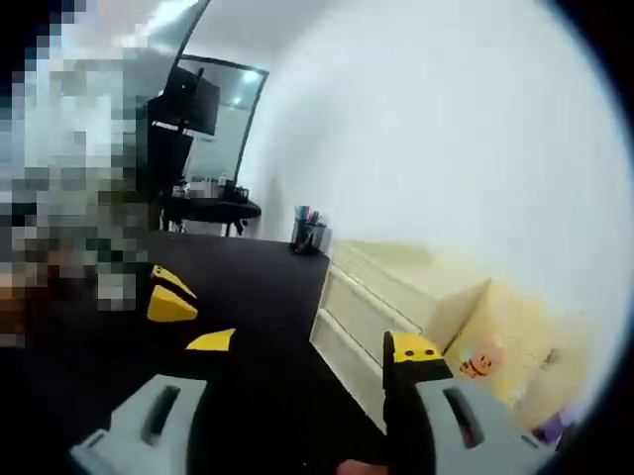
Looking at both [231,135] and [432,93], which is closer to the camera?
[432,93]

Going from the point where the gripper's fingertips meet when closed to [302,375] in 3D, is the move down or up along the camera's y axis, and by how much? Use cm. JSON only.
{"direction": "down", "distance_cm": 10.0}

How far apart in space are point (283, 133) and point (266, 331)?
1.130 m

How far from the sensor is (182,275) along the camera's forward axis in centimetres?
32.8

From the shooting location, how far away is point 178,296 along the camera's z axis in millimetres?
162

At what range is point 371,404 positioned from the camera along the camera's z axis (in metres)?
0.152

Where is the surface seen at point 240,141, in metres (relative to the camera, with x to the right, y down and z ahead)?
(-0.853, -1.110, 2.114)

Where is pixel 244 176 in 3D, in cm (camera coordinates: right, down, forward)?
(-68.1, -59.2, 188.5)

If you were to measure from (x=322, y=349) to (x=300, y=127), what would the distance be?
0.963 m

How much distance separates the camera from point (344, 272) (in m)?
0.214

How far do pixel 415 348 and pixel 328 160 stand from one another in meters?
0.687

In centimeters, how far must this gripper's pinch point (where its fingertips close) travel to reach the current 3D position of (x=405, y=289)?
6.3

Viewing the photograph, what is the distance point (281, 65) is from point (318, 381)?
218.3cm

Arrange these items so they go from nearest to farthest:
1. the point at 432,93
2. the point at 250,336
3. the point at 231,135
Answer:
the point at 250,336
the point at 432,93
the point at 231,135

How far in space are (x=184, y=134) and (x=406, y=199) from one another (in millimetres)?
1057

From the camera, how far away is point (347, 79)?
2.035ft

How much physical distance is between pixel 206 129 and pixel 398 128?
1.050 meters

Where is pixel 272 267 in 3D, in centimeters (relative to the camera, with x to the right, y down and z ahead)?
(-9.8, 6.9, 48.2)

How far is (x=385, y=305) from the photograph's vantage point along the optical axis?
161 mm

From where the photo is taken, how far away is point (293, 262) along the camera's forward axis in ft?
1.792

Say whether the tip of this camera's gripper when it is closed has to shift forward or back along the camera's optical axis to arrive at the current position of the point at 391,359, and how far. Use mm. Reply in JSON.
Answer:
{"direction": "back", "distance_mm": 41}

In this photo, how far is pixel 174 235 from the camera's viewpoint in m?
0.497

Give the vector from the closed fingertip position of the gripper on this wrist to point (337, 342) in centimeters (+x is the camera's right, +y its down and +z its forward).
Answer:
(1.4, 6.2, 8.6)

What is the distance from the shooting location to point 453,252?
0.317 m

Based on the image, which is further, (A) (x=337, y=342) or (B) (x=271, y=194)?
(B) (x=271, y=194)

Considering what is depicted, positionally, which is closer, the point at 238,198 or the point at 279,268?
the point at 279,268

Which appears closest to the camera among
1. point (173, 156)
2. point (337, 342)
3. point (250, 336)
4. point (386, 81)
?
point (337, 342)
